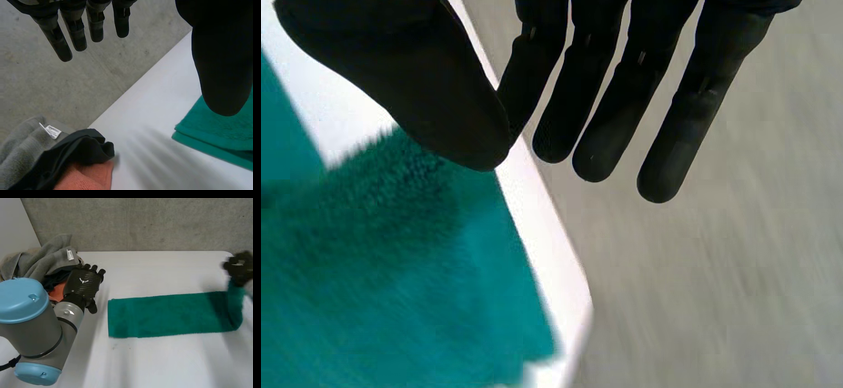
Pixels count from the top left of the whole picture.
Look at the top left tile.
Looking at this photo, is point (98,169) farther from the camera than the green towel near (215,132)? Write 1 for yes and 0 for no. 1
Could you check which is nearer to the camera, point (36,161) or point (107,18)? point (36,161)
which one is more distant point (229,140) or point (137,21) point (137,21)
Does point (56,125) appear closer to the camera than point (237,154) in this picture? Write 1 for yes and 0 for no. 0
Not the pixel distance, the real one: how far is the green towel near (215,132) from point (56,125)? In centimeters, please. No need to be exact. 34
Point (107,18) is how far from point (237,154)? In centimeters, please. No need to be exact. 67
